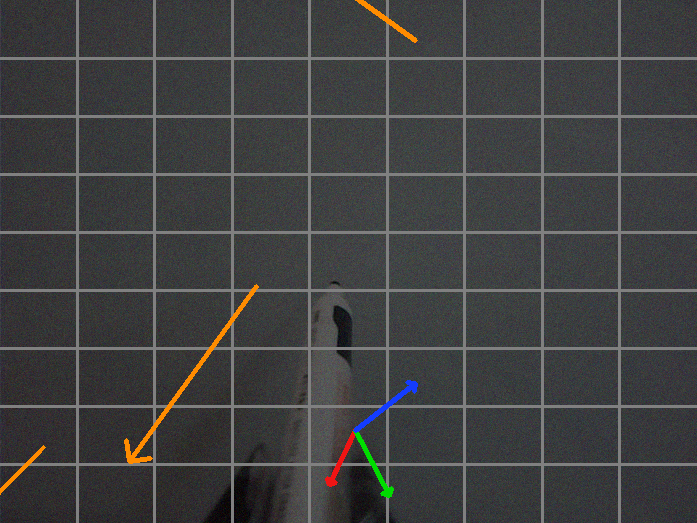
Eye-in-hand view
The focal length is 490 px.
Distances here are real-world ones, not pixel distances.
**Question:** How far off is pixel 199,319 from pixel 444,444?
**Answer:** Looks like 15.0 cm.

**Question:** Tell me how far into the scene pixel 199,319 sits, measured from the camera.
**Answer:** Somewhere near 27.5 cm.

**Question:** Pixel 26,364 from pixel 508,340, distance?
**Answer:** ~28.0 cm

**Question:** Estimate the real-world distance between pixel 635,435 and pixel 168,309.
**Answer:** roughly 25.5 cm

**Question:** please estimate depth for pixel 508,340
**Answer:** Depth: 24.9 cm.

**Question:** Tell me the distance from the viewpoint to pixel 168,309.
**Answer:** Looks like 27.9 cm.

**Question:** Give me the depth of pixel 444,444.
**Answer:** Roughly 27.0 cm from the viewpoint.

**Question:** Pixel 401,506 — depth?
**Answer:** It's 28.5 cm away.

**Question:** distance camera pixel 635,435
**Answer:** Pixel 635,435 sits about 25.1 cm away.

